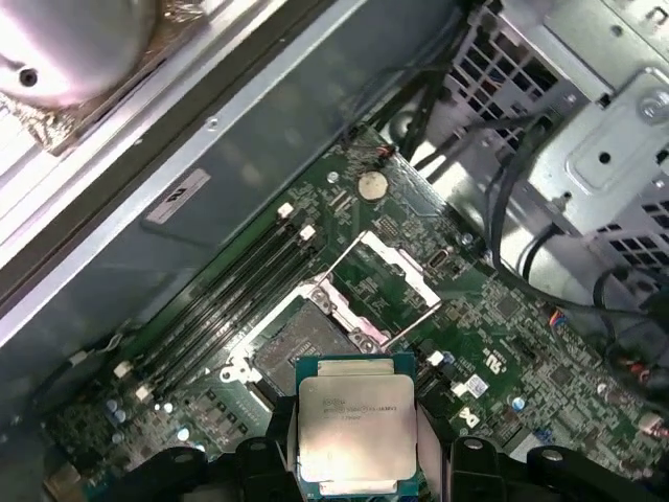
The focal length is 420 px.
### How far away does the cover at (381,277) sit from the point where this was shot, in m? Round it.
0.28 m

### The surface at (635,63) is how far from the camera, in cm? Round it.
21 cm

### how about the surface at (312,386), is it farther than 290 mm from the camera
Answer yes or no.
no

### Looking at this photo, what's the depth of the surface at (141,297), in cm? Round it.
25 cm

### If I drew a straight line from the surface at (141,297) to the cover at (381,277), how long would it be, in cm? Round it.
15 cm

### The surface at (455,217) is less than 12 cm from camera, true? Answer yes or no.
no

